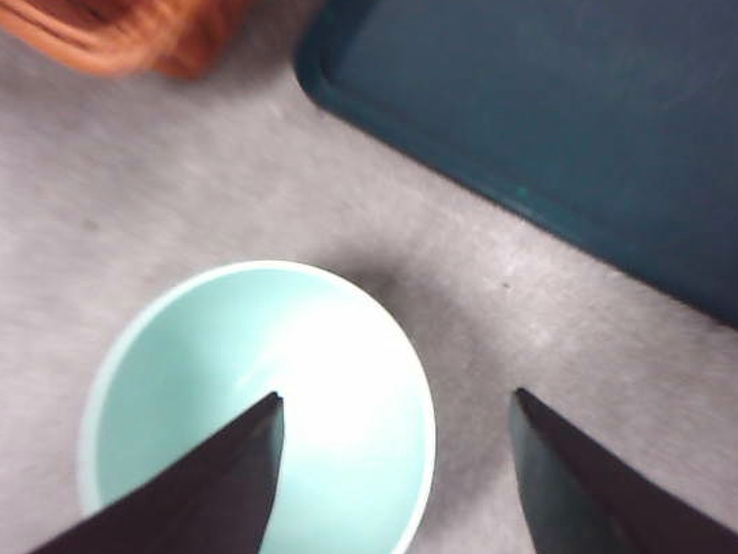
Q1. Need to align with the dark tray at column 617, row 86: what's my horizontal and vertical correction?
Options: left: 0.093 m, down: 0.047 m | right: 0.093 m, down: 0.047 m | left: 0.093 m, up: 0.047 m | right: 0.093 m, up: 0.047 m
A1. right: 0.093 m, up: 0.047 m

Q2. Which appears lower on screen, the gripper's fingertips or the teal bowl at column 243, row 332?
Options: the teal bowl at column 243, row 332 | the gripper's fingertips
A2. the gripper's fingertips

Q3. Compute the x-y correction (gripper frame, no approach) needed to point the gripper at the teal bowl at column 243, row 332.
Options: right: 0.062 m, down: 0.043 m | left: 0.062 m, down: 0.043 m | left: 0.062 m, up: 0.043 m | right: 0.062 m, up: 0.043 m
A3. left: 0.062 m, down: 0.043 m

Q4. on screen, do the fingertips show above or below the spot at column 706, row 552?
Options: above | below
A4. above

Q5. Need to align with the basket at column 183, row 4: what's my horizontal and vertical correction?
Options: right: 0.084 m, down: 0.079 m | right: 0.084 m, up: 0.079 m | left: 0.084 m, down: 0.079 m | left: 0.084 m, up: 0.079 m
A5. left: 0.084 m, up: 0.079 m

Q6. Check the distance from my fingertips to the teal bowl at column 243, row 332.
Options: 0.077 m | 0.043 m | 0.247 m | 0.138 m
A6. 0.138 m

